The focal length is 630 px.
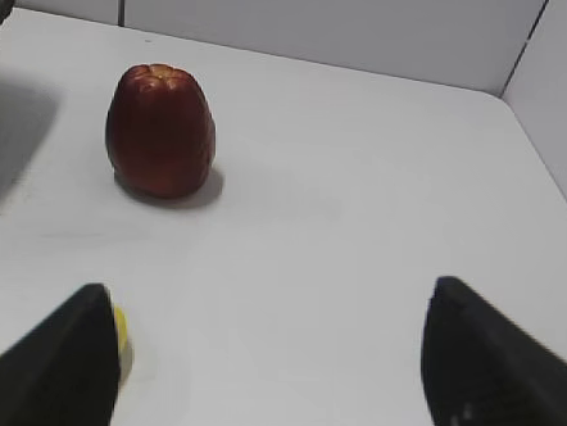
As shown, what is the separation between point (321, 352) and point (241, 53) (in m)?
0.417

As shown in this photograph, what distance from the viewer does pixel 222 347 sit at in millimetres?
338

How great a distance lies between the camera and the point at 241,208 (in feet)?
1.444

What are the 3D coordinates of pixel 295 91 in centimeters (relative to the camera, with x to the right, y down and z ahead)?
(1.2, -11.8, 61.1)

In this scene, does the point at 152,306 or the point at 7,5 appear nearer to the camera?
the point at 152,306

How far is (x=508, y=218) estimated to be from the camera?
48.3 cm

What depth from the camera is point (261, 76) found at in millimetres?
629

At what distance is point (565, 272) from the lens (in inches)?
17.30

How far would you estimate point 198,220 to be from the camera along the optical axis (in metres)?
0.422

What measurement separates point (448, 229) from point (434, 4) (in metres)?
0.291

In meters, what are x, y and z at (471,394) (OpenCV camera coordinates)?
(0.030, 0.029, 0.100)

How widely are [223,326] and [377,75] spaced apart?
42.1 centimetres

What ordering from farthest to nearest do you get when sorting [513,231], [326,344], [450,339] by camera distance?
[513,231]
[326,344]
[450,339]

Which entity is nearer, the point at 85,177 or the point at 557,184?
the point at 85,177

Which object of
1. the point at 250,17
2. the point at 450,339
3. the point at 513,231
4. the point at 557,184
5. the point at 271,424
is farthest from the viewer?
the point at 250,17

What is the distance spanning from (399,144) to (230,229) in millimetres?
206

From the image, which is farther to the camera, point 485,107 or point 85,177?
point 485,107

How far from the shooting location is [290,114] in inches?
22.49

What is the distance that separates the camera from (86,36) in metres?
0.640

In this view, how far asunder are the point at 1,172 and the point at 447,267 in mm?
309

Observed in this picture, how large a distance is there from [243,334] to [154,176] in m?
0.128

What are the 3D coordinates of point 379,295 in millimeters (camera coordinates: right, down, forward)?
(59, 51, 389)

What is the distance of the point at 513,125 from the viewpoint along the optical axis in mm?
632
